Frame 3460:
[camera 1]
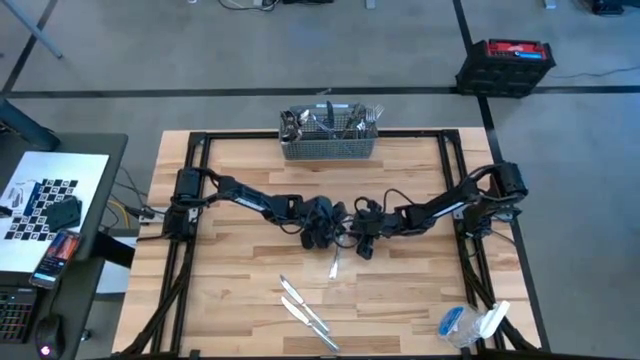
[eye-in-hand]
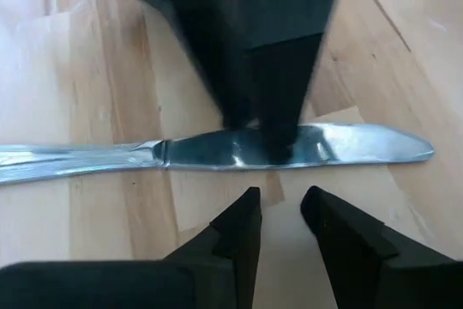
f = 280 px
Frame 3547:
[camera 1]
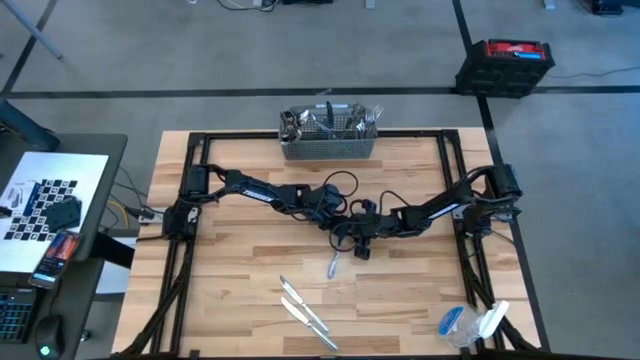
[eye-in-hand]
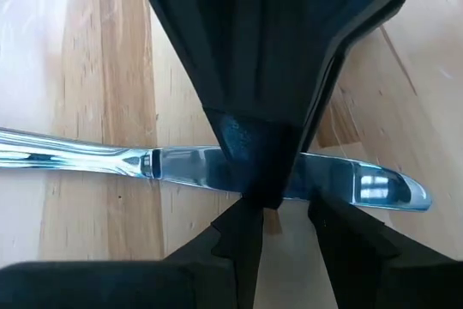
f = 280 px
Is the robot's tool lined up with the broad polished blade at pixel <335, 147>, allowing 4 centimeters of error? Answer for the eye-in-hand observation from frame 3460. yes
